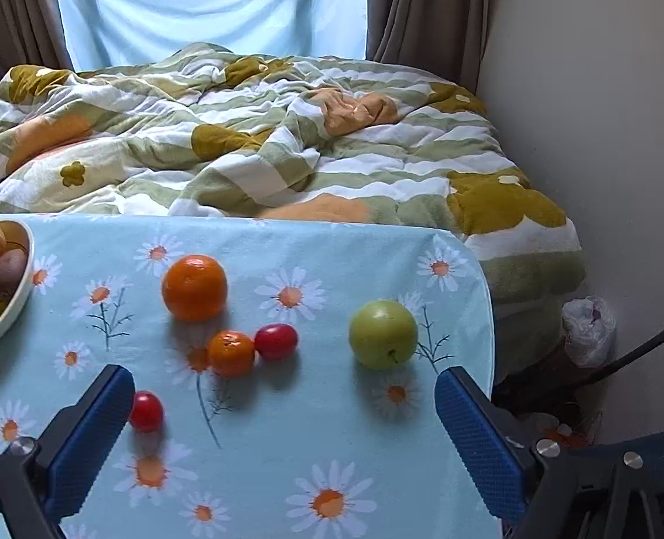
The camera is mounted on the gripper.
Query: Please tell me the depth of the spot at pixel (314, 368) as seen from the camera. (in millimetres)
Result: ~282 mm.
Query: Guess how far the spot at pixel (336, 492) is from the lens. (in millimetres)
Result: ~223 mm.
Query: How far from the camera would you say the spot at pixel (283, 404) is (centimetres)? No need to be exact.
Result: ~26 cm.
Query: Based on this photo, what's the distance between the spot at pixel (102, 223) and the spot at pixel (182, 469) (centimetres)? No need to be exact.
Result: ~30 cm.
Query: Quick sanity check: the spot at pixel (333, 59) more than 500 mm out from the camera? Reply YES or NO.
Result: YES.
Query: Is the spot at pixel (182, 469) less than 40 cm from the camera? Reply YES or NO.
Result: YES.
